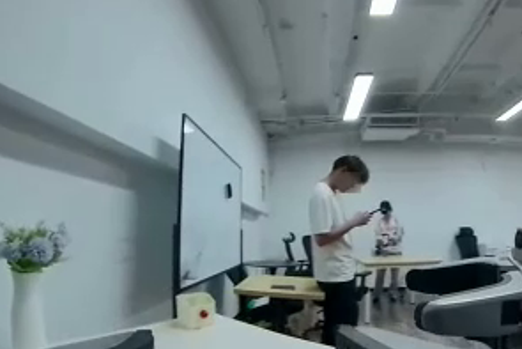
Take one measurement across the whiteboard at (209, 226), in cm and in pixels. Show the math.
Real size ≈ 93.0 cm
Endpoints: (209, 137), (209, 277)
Size in pixels = 277 - 137 = 140 px
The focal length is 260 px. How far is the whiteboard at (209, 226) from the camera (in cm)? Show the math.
Depth = focal length * real size / size in pixels = 260 * 93.0 / 140 = 172.7 cm
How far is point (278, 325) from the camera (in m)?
2.03
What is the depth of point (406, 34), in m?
2.85
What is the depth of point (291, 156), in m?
5.58
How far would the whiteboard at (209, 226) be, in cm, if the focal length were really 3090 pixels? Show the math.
Depth = focal length * real size / size in pixels = 3090 * 93.0 / 140 = 2052.6 cm
